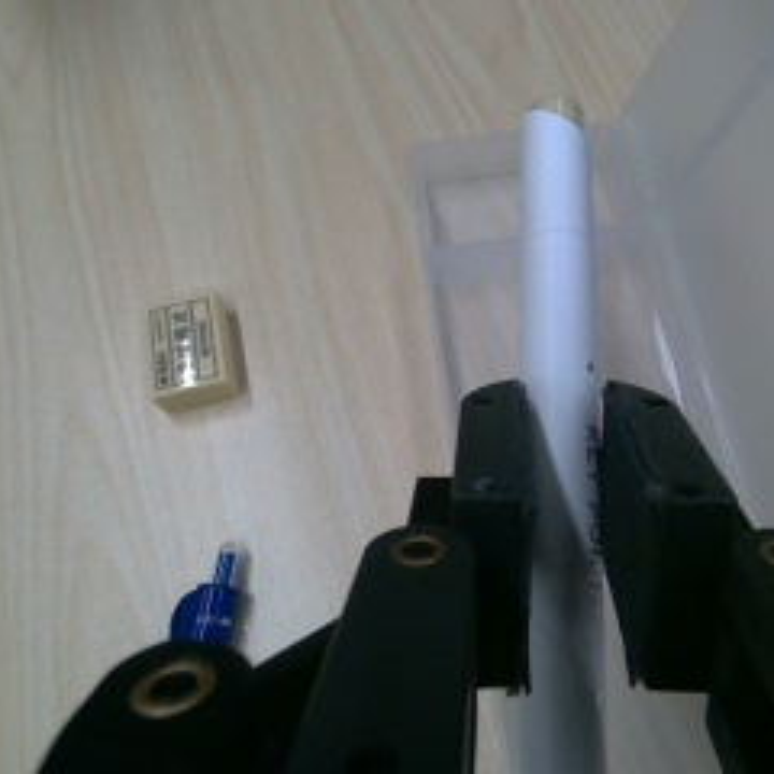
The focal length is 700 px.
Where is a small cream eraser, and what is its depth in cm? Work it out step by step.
Position in the image: (195, 369)
Opposite edges: (182, 299), (198, 404)
Apparent size = √((198 - 182)² + (404 - 299)²) = 106 px
Actual size ≈ 3.3 cm
Distance = focal length × actual size / apparent size = 700 × 3.3 / 106 = 21.8 cm
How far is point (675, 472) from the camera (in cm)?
7.1
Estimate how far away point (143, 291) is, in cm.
22.7
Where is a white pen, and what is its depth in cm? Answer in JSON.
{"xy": [562, 707], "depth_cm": 8.2}
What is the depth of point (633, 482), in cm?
7.3
